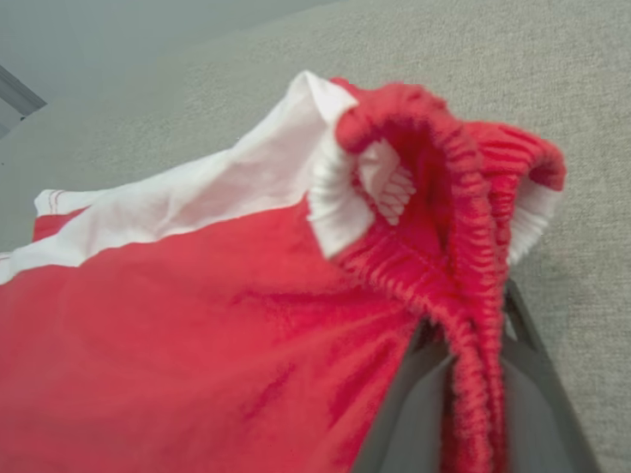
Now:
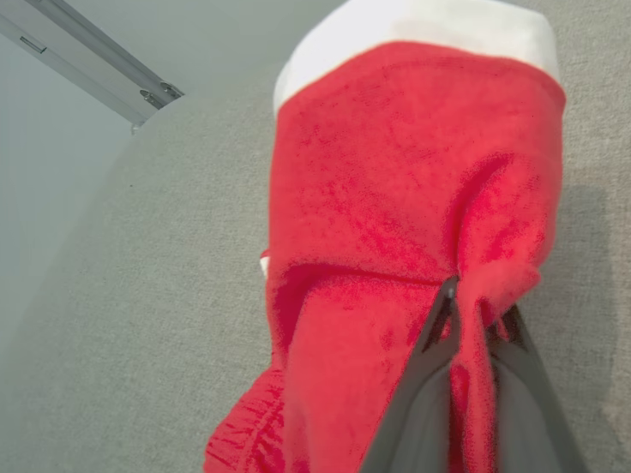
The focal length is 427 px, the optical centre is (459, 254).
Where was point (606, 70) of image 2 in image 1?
out of view
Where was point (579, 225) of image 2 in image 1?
[490, 93]
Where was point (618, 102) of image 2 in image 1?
[518, 10]
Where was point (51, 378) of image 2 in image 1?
out of view
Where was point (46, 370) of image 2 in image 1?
out of view
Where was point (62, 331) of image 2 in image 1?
out of view
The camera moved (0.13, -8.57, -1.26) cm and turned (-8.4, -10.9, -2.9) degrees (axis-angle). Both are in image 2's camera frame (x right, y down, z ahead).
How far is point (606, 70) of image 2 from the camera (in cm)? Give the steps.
Same point in image 1: out of view, so can't triangulate
Depth by eye ≈ 22.3 cm
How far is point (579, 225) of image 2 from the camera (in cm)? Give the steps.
Same point in image 1: (490, 93)
Lens distortion: small
With the camera's turn undone = (490, 93) rotated by (8.4, 10.9, 2.9) degrees = (590, 13)
Shift in y = 13 − 225 = -212 px
Pixels from centre = 13 − 254 = -241 px
Depth = (focal length × move down − pixels from centre × move ahead) ÷ shift = (427 × (-8.57) − (-241) × (-1.26)) ÷ (-212) = (-3659.39 − 303.66) ÷ (-212) = -3963.05 ÷ (-212) = 18.7 cm
